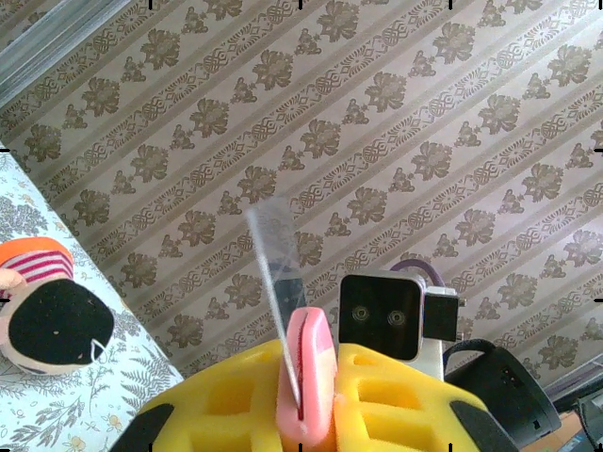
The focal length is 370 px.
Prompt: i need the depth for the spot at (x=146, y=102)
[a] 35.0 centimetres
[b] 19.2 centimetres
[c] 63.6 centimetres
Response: c

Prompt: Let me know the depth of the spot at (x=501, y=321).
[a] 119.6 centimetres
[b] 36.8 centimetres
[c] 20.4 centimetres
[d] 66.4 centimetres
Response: d

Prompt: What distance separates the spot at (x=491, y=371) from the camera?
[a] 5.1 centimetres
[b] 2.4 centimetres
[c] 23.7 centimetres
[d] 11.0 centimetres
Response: c

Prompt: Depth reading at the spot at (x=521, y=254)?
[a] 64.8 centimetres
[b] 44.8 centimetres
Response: a

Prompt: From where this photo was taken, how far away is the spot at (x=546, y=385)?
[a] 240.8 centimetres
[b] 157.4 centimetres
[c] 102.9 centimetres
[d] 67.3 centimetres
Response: d

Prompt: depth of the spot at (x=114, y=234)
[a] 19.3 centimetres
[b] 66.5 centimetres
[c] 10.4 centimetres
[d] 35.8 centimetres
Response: b

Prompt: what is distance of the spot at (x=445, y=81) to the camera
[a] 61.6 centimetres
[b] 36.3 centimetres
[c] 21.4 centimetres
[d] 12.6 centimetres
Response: a

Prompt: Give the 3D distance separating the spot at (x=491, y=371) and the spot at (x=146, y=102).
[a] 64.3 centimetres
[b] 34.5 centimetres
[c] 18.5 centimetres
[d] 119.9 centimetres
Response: a

